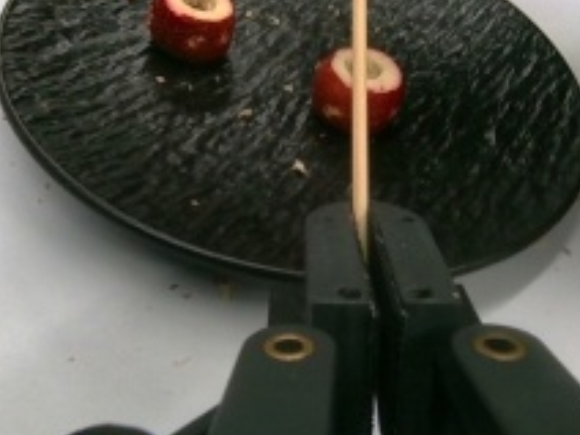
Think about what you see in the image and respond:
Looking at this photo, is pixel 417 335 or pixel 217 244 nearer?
pixel 417 335

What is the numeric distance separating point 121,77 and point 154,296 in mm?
81

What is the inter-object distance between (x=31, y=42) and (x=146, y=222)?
0.086m

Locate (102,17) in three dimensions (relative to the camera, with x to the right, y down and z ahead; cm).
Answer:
(-6.9, -7.3, 21.8)

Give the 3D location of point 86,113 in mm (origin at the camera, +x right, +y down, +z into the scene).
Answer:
(-62, -32, 181)

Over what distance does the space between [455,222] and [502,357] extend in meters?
0.111

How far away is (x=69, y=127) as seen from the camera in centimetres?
17.3

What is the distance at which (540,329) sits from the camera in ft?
0.577

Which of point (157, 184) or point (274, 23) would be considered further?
point (274, 23)

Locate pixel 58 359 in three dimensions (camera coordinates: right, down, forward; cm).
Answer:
(-5.7, 3.5, 14.8)

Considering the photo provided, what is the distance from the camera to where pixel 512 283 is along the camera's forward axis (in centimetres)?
18.6

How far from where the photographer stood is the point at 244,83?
0.215 meters

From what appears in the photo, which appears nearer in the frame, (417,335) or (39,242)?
(417,335)

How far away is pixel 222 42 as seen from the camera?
212 mm

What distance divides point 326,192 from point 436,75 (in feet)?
0.285

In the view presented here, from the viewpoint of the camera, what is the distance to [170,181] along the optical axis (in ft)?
0.558

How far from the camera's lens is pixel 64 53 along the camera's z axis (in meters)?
0.198

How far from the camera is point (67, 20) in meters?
0.208

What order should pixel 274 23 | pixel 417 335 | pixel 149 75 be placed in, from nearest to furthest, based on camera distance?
1. pixel 417 335
2. pixel 149 75
3. pixel 274 23

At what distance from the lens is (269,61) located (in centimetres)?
22.6

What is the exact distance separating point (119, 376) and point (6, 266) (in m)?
0.046

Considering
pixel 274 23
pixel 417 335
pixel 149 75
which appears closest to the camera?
pixel 417 335

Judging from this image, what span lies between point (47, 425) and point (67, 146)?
0.074 meters
